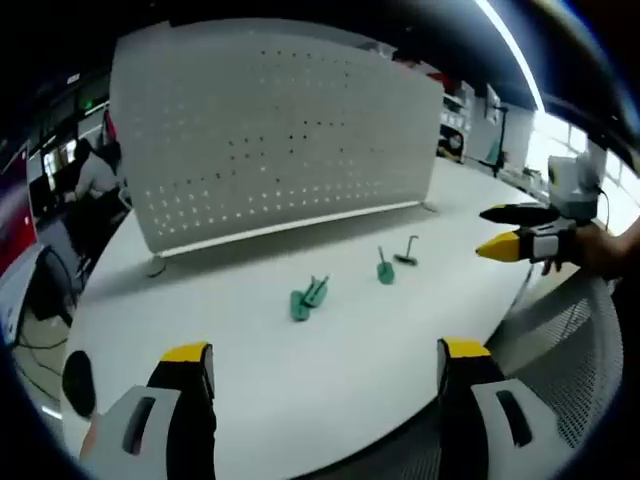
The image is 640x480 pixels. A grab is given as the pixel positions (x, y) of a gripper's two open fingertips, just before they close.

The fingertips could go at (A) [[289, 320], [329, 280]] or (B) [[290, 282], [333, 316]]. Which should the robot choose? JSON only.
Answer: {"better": "A", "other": "slips"}

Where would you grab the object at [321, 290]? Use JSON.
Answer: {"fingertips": [[284, 314], [333, 285]]}

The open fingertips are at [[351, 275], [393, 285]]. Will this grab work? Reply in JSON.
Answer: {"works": false, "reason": "misses"}

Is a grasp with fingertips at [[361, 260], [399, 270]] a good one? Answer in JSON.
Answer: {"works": true}

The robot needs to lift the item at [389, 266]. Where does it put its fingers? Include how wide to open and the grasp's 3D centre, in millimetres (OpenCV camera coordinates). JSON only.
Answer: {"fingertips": [[362, 262], [399, 267]], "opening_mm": 61, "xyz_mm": [91, 32, 326]}

